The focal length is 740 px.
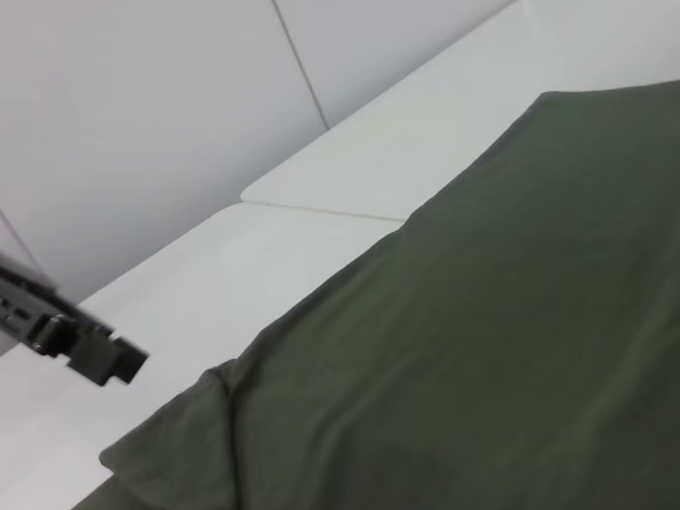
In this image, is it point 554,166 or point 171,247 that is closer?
point 554,166

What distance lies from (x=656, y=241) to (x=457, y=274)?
0.419ft

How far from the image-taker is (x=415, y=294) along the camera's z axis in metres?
0.512

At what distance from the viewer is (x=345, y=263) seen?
0.604 m

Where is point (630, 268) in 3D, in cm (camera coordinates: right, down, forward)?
(17.1, 0.8, 43.8)

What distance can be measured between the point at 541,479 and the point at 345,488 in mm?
100

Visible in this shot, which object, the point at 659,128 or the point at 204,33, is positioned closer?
the point at 659,128

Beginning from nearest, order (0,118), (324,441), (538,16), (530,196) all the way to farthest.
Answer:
(324,441) < (530,196) < (0,118) < (538,16)

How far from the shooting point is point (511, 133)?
27.01 inches

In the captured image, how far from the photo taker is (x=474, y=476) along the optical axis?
0.350 m

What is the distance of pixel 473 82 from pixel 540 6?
0.233 m

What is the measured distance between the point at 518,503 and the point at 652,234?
0.212 metres

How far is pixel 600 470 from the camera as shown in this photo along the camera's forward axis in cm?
32.3

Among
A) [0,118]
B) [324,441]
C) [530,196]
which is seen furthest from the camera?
[0,118]

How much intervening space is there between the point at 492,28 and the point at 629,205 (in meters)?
0.594

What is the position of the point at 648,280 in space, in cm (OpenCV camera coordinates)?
(17.5, 1.5, 42.1)

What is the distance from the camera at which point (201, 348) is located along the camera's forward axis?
580 mm

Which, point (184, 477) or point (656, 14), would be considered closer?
point (184, 477)

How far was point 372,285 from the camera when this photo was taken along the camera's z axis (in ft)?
1.792

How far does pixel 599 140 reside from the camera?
0.597m

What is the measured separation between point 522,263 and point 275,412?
0.613 ft

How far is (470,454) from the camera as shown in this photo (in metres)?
0.363

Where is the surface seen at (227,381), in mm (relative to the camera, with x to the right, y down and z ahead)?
(-75, 85, 501)
